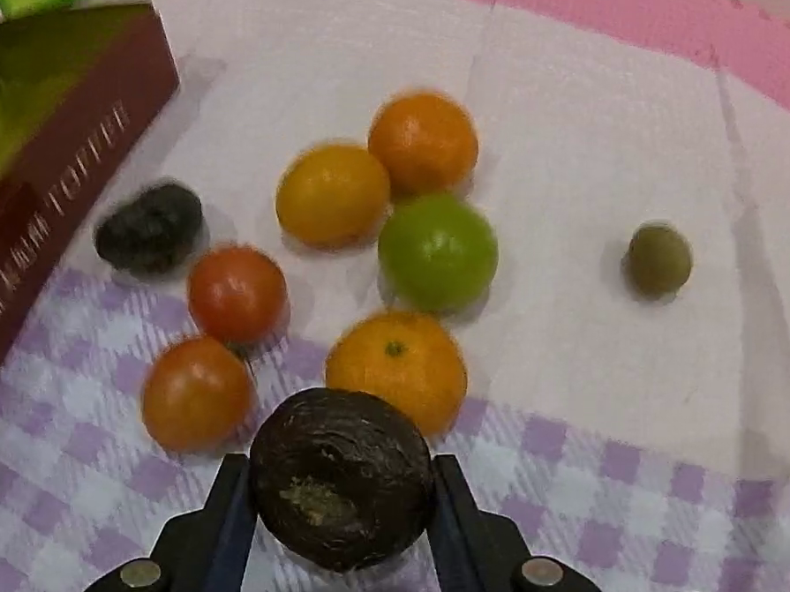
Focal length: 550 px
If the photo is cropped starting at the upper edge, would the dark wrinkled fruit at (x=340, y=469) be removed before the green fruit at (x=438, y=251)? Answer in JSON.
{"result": "no"}

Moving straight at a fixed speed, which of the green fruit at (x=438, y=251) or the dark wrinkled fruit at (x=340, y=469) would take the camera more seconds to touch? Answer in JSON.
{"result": "the green fruit"}

